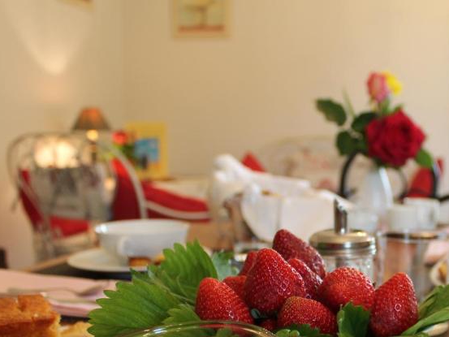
How much distance separates the camera from the white cloth napkin at [272, 200]? Report lengths in feet. Digits only. -> 5
How much distance separates the camera from the glass jar with metal lid at [346, 245]? Report lengths in feet. Digits only. -> 3
How much distance separates the camera from the spot at [306, 216]? Report lengths in feet. Digits only. -> 5
How much distance separates the camera from the spot at [392, 153]? Report lengths in feet. Digits only. -> 5
How much distance separates the camera from the spot at [266, 209]? Report lengths in feet. Digits only. -> 5
Is it more than 6.3 feet from the camera to the spot at [138, 316]? Yes or no? -> No
What's the straight distance from the spot at [138, 316] over to the spot at [266, 209]? Report lengths in feet. Digits only. -> 2
